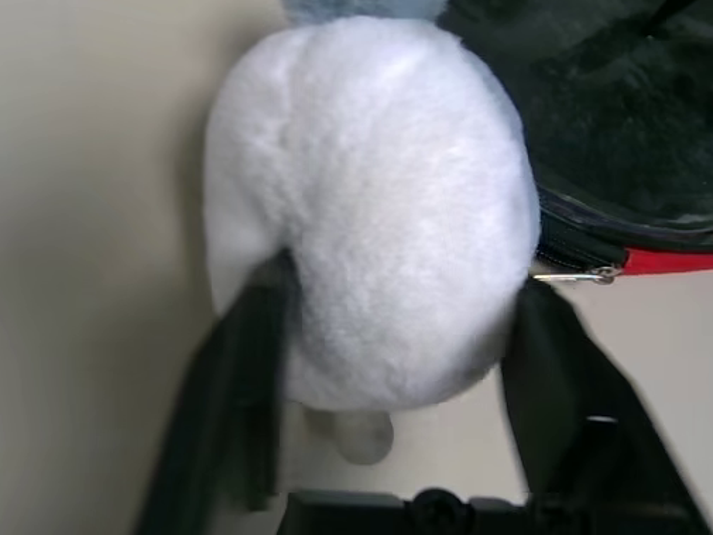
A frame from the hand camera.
**The point at <624, 17> to the point at <556, 44>, how far?
A. 2.3 centimeters
B. 3.7 centimeters**
B

**The point at <215, 59> vs the point at <575, 2>: is the first one farther from the camera?
A. No
B. Yes**
A

**I'd like to know which is nearer the camera: the point at <552, 243> or the point at <624, 17>.
A. the point at <552, 243>
B. the point at <624, 17>**
A

**the depth at the point at <556, 44>?
A. 21.0 centimeters
B. 9.7 centimeters**
A

**Measure how far the point at <215, 59> and the point at <552, 243> are from each other.
A. 7.3 centimeters
B. 12.5 centimeters**
B

